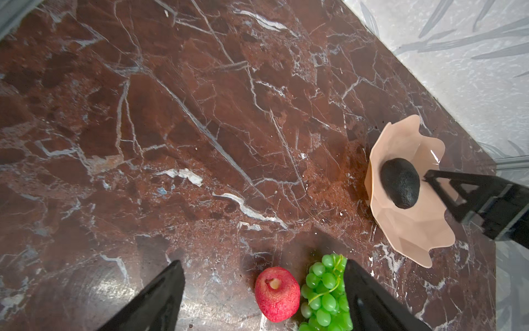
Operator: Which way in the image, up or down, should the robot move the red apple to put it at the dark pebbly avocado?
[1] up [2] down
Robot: [1]
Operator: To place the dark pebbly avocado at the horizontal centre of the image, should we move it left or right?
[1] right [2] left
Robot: [2]
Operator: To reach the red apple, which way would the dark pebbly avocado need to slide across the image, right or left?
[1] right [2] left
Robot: [2]
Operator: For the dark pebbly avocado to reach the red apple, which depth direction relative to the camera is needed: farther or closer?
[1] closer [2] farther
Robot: [1]
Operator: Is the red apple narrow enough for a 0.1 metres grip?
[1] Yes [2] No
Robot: [1]
